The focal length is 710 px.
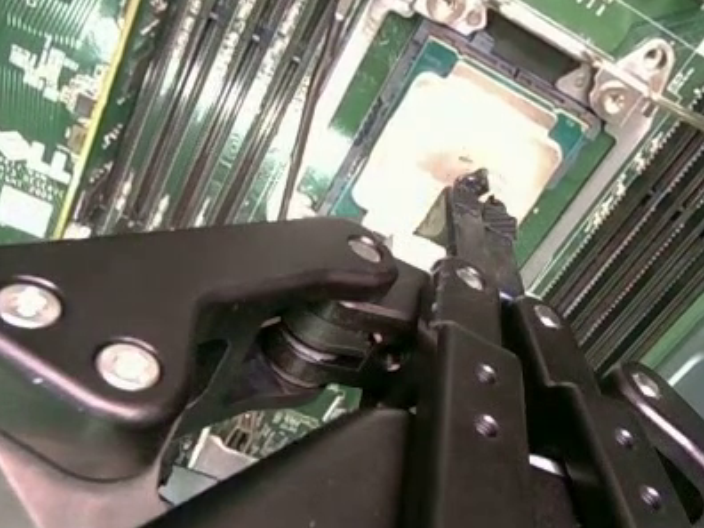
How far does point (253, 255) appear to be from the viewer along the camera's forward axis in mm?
101

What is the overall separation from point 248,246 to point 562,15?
0.334 feet

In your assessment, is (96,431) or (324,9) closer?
(96,431)

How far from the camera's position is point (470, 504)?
70mm

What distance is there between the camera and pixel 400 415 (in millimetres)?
90

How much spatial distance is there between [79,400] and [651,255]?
6.36 inches

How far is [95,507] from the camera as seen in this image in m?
0.07

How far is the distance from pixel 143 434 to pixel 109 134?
0.11 m

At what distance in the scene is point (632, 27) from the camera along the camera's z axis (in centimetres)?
15.9

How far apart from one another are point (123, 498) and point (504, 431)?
43 millimetres

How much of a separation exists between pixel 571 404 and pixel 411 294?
34 mm

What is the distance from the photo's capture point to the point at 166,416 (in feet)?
0.23

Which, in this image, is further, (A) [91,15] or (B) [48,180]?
(B) [48,180]

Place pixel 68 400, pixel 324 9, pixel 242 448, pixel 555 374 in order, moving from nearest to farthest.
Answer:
pixel 68 400
pixel 555 374
pixel 324 9
pixel 242 448

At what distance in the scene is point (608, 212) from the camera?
18.4 centimetres

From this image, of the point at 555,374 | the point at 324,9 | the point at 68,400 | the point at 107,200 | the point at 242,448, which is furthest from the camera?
the point at 242,448

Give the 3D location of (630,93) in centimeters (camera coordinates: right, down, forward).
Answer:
(6.6, -4.1, 16.2)

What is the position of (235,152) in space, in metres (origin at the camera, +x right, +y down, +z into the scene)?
(-0.029, -0.028, 0.181)

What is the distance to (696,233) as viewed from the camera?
182mm

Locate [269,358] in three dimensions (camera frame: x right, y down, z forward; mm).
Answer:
(-13, 15, 114)

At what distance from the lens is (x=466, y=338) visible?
101mm

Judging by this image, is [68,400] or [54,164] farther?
[54,164]

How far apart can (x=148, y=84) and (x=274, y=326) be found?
0.09 m
